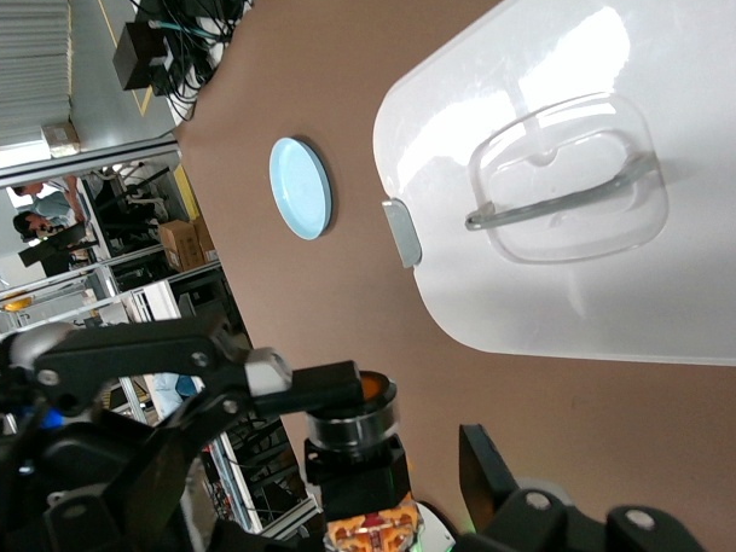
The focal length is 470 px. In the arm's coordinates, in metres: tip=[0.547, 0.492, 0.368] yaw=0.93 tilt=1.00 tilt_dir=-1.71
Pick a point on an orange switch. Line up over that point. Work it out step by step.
Orange switch: at (352, 457)
Spot straight below the gripper: (624, 252)
Error right in the picture ≈ -0.010 m
Error up in the picture ≈ -0.040 m
Picture right, in the arm's axes = (cos(yaw), sin(yaw)) = (cos(0.93), sin(0.93)) = (0.598, 0.802)
Picture up, in the arm's axes = (-sin(yaw), cos(yaw)) = (-0.802, 0.598)
Move = error right × picture right + error up × picture up = -0.010 × (0.598, 0.802) + (-0.040) × (-0.802, 0.598) = (0.026, -0.032) m
Target = tip + move = (0.547, 0.492) + (0.026, -0.032) = (0.573, 0.460) m
Length of the move = √(0.026² + (-0.032)²) = 0.041 m
Lined up before moving (within 0.02 m)? 0.041 ≥ 0.02, so no
